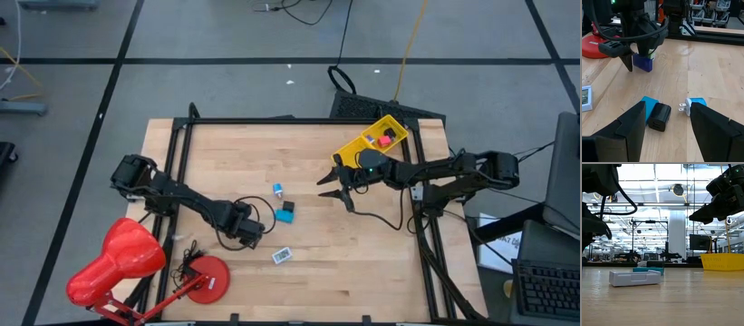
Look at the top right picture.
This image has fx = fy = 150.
How far does the card near column 649, row 106 lie from the point of view of this shot?
=> 0.285 m.
Quick one: depth of the charger near column 659, row 115?
=> 0.252 m.
How long does the charger near column 659, row 115 measure from end to end?
=> 0.047 m.
gripper aperture needed for the charger near column 659, row 115?
=> 0.033 m.
